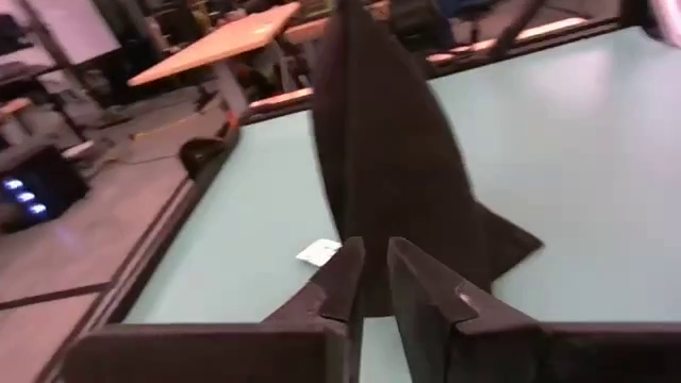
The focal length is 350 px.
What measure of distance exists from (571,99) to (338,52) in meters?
0.45

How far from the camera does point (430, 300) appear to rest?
68 millimetres

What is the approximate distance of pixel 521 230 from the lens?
310 millimetres

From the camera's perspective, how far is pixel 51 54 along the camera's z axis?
9.531 ft

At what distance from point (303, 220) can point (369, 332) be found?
0.583 feet

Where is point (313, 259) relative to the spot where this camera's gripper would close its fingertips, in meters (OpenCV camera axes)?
(-0.041, 0.046, 0.242)

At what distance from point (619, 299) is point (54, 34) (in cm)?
399.3

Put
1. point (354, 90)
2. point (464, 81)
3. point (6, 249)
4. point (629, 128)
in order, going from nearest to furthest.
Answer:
point (354, 90)
point (629, 128)
point (464, 81)
point (6, 249)

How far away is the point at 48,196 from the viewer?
2575 mm

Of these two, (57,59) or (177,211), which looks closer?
(177,211)

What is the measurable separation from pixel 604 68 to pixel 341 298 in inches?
26.28

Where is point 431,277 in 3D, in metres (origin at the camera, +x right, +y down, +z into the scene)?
(0.020, 0.018, 0.076)

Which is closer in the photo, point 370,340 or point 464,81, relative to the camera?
point 370,340

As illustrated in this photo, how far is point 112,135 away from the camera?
360.0 centimetres

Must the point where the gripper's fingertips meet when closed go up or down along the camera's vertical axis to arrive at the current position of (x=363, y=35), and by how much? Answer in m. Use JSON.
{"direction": "up", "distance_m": 0.108}

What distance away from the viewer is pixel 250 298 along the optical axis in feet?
1.08

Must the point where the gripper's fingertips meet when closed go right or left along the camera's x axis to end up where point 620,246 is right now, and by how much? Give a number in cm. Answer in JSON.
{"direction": "right", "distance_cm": 21.3}

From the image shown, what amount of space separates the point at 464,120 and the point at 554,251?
0.928 feet

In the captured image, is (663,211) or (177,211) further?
(177,211)

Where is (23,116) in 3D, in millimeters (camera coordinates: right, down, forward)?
(-2646, -655, 2824)

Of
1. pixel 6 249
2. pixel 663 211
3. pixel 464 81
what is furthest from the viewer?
pixel 6 249

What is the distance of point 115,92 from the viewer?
129.47 inches

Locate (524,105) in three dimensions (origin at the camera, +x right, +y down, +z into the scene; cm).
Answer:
(27.1, -13.4, 51.3)

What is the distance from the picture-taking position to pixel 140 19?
3056 millimetres

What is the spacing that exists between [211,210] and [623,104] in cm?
57.2

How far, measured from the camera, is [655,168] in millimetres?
334

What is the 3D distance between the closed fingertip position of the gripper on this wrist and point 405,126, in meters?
0.11
